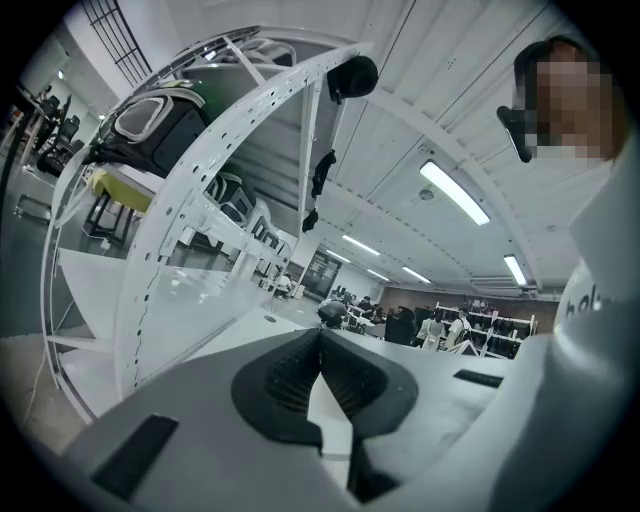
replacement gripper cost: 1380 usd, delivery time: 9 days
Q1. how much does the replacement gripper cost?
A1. the replacement gripper costs 1380 usd.

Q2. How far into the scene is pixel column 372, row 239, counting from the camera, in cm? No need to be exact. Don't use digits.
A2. Four hundred twenty-nine centimetres.

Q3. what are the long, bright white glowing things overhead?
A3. they're ceiling lights.

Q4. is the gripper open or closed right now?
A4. it looks open, with a gap between the two dark fingers that widens toward the bottom of the photo.

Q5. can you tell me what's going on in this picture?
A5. it's a fisheye view from a gripper in a big workshop-like room, with a white metal rack holding stuff on the left, people and racks in the background, and a person partly in view on the right.

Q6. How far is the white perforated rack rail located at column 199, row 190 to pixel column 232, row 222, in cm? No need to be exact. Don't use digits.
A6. Thirteen centimetres.

